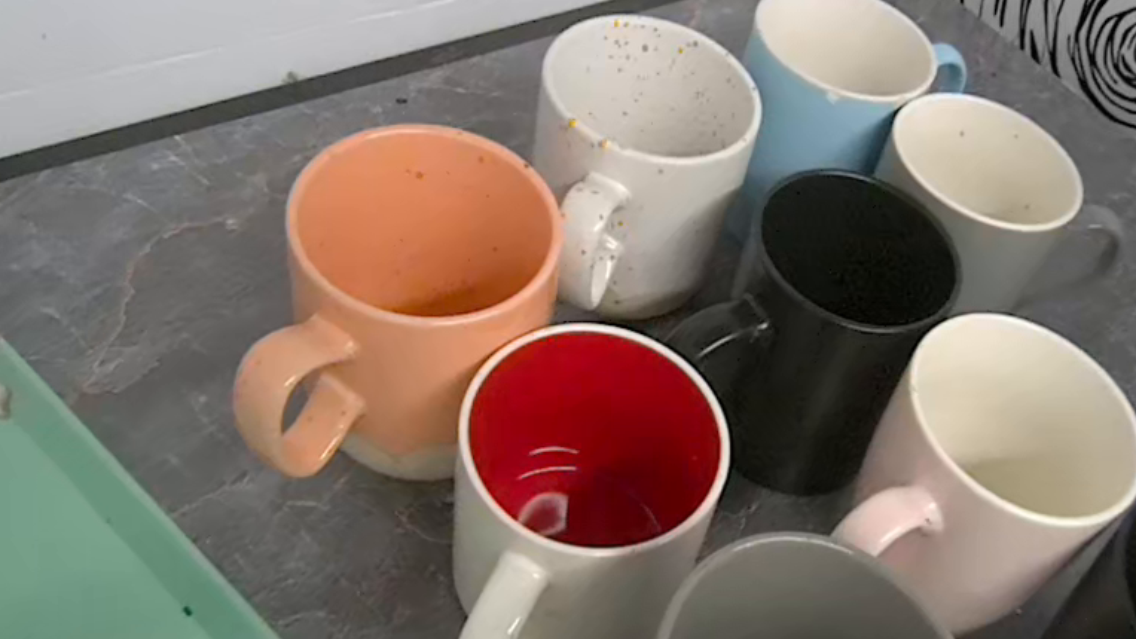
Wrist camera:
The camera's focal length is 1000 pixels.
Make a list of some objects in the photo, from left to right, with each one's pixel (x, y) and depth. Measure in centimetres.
- orange mug: [417, 253], 37.9 cm
- white speckled mug: [647, 131], 44.5 cm
- black mug: [842, 274], 40.4 cm
- white mug gray handle: [1087, 251], 55.4 cm

